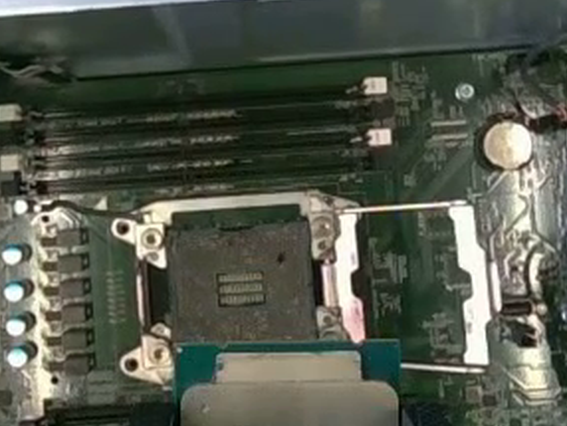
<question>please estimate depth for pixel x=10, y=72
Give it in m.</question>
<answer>Roughly 0.301 meters.</answer>
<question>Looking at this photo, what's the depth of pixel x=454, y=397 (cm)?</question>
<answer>Roughly 33.3 centimeters.</answer>
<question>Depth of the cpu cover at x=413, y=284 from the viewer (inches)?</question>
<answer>Roughly 13.0 inches.</answer>
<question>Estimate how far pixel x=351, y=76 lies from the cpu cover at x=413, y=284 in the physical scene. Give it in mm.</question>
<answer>Roughly 89 millimeters.</answer>
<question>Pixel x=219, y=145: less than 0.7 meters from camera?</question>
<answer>Yes.</answer>
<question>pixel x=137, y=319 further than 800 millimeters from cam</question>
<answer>No.</answer>
